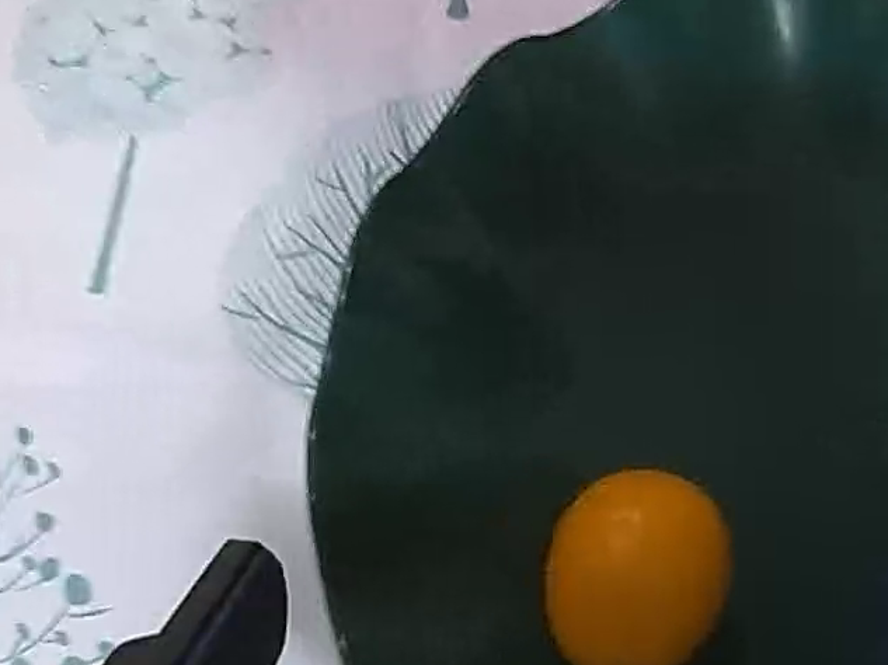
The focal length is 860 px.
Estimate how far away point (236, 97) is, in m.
0.200
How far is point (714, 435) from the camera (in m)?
0.171
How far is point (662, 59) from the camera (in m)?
0.191
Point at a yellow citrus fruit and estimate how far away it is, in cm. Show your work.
Location: (641, 550)
Opposite edges: (545, 577), (730, 577)
Apparent span = 730 − 545 = 185 px
True span ≈ 3.1 cm
Depth = focal length × true span ÷ apparent span = 860 × 3.1 ÷ 185 = 14.4 cm
